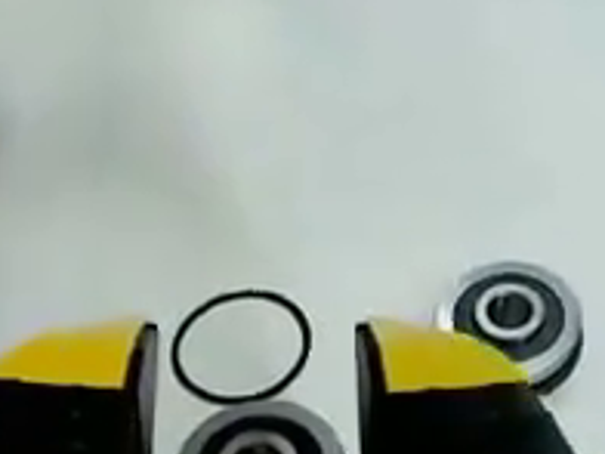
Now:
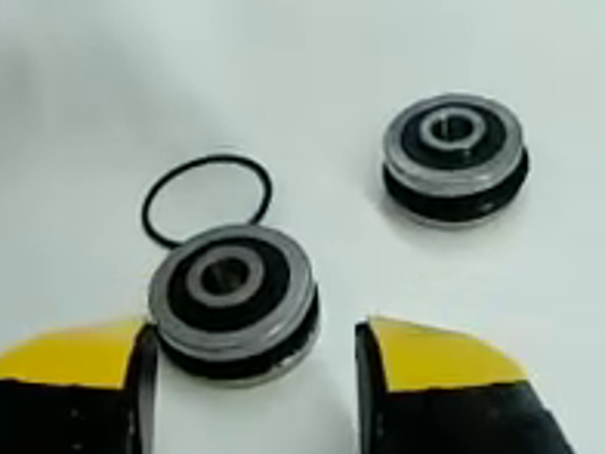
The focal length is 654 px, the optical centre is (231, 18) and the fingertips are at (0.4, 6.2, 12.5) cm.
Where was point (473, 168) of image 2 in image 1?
[529, 359]
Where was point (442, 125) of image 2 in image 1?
[498, 305]
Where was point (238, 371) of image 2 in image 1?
out of view
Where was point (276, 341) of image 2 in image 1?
out of view
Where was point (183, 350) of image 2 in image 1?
out of view
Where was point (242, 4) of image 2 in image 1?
[268, 48]
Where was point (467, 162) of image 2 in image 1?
[522, 353]
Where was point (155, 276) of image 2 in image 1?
[185, 448]
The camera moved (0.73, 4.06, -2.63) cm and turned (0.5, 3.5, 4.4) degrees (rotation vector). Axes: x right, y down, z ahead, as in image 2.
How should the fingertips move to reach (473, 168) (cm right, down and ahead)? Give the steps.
Match in image 1: (529, 359)
Lens distortion: too large to triangulate
Depth ≈ 16.7 cm
Right of the camera ≈ 6.6 cm
Down from the camera ≈ 4.1 cm
Offset = (right, down, depth) - fingertips = (6.6, 4.1, 16.7) - (0.4, 6.2, 12.5) = (6.2, -2.1, 4.2) cm
Between the fingers? no
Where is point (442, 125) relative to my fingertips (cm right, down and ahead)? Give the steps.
Match in image 1: (498, 305)
Lens distortion: too large to triangulate
Depth ≈ 18.6 cm
Right of the camera ≈ 6.3 cm
Down from the camera ≈ 3.2 cm
Offset = (right, down, depth) - fingertips = (6.3, 3.2, 18.6) - (0.4, 6.2, 12.5) = (5.9, -3.0, 6.1) cm
Between the fingers? no
